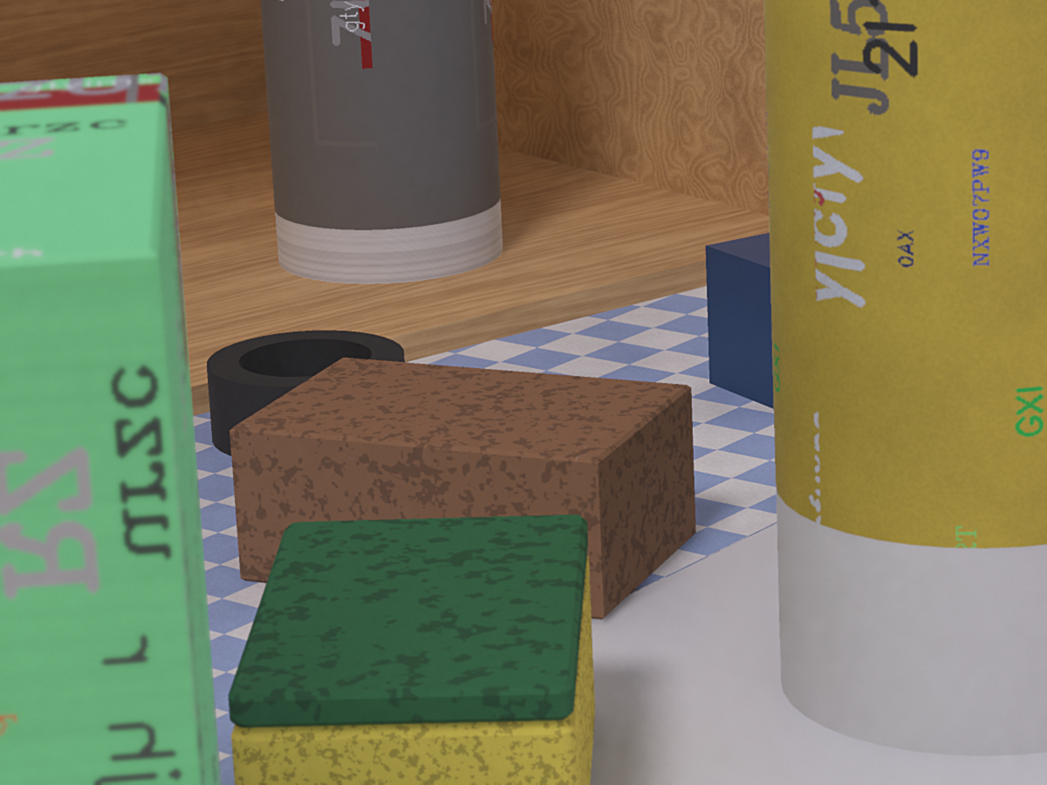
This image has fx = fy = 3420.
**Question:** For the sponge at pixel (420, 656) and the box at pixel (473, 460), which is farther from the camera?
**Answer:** The box.

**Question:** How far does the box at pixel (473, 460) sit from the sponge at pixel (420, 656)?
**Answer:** 0.130 m.

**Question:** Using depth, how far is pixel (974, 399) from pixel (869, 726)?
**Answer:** 0.068 m.

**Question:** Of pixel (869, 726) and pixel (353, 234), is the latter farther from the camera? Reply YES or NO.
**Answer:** YES.

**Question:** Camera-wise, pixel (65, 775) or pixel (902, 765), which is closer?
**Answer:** Pixel (65, 775).

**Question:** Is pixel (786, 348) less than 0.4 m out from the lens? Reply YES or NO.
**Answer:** NO.

